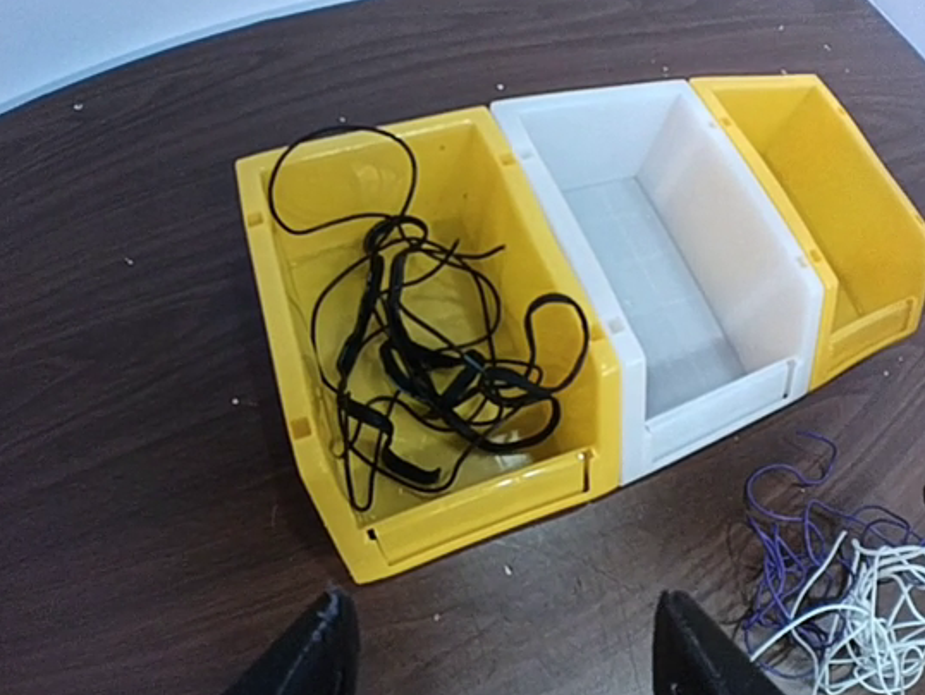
If this photo were rotated a quarter turn anticlockwise, which part would the white plastic bin near 704,288 end up in, bottom or top?

top

Is the strip of image to the left of the yellow plastic bin near 865,236 narrower than the strip to its right?

no

